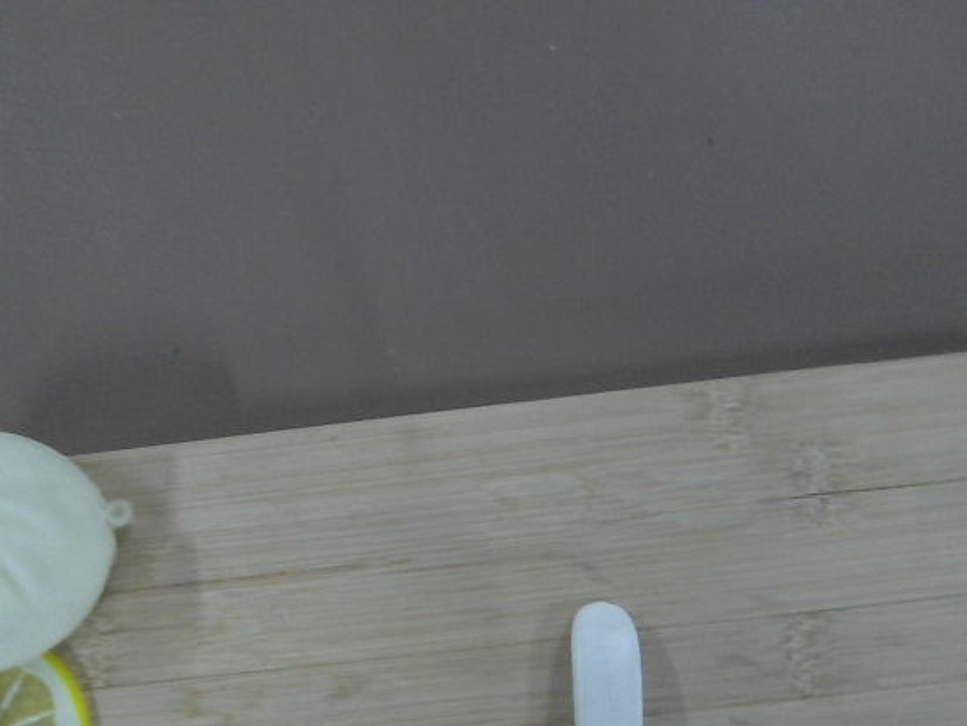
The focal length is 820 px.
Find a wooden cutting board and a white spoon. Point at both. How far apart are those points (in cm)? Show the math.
Wooden cutting board: pixel (319, 656), depth ≈ 21.9 cm
White spoon: pixel (605, 638), depth ≈ 20.6 cm
Difference across the image ≈ 7.5 cm
Depth difference = 21.9 - 20.6 = 1.3 cm
Straight-line distance = sqrt(difference across the image^2 + depth difference^2) = sqrt(7.5^2 + 1.3^2) = 7.6 cm
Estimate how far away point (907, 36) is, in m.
0.232
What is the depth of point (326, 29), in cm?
23.6
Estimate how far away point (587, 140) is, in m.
0.234
